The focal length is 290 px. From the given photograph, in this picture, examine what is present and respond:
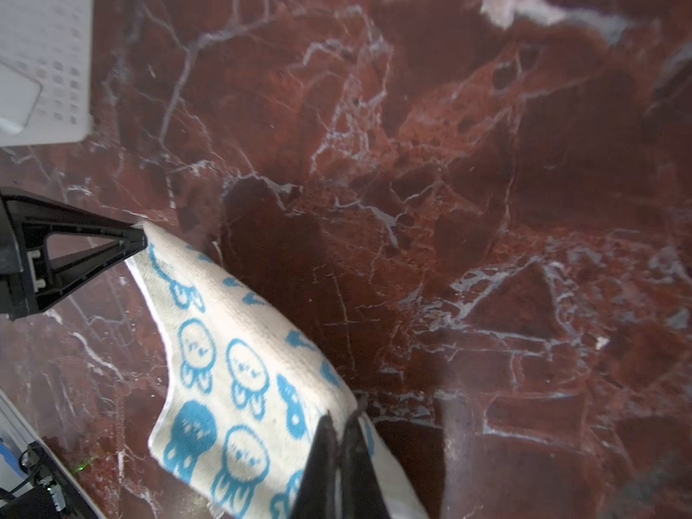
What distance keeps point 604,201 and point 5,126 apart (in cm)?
41.7

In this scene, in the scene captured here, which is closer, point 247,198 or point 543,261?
point 543,261

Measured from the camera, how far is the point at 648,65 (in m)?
0.132

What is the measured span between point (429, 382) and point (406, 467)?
0.202 feet

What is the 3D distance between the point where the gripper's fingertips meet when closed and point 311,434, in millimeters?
87

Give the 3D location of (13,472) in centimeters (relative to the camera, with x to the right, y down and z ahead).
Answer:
(-64.8, 38.7, 53.7)

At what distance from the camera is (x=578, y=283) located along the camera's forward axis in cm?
15.0

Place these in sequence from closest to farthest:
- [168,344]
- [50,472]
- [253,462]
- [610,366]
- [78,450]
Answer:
[610,366]
[253,462]
[168,344]
[78,450]
[50,472]

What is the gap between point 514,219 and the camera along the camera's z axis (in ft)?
0.518

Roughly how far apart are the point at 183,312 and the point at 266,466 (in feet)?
0.398

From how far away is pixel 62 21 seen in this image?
0.253 meters

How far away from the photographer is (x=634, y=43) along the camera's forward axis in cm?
13.3

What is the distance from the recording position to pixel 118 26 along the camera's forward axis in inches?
10.59

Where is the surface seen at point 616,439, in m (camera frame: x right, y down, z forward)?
(0.135, 0.084, 0.151)

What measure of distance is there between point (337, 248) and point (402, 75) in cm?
10.5

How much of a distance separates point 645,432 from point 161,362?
0.374 meters

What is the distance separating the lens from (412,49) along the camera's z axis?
169 mm

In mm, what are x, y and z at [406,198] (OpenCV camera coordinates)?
(36, -34, 180)

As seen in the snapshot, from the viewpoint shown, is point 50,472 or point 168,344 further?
point 50,472

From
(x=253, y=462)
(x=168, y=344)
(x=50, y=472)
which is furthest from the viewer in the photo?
(x=50, y=472)

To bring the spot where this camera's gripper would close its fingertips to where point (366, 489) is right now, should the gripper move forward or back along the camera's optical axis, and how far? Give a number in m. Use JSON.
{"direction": "back", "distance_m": 0.030}

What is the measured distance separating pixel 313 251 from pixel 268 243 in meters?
0.040

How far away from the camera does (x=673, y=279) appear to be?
0.447ft

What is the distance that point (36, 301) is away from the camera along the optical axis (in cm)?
17.6

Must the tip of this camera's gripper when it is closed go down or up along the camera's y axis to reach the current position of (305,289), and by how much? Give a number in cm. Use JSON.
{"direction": "up", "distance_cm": 2.9}

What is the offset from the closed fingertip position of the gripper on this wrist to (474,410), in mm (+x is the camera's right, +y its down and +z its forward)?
(81, 34, 84)
